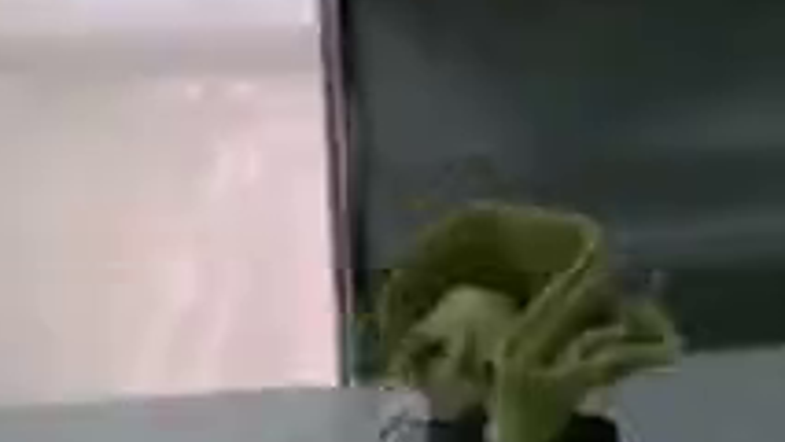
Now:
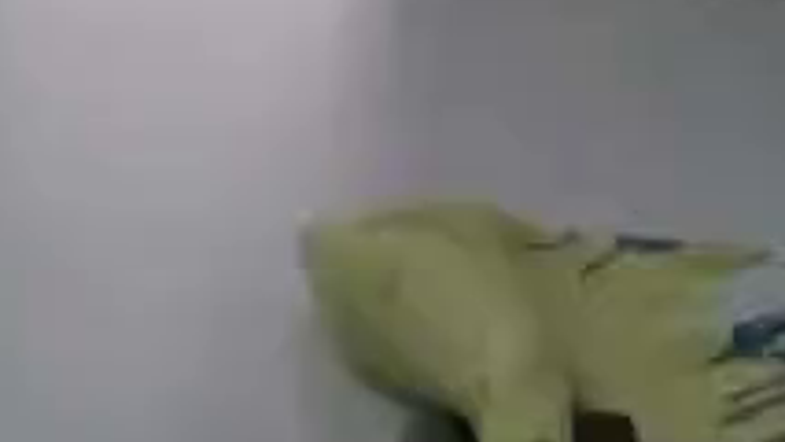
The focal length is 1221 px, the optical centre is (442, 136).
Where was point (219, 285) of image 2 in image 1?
out of view
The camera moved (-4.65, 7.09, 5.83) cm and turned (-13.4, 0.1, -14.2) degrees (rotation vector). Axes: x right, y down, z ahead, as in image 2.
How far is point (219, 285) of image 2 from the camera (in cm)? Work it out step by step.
Same point in image 1: out of view, so can't triangulate
Depth by eye ~ 27.5 cm
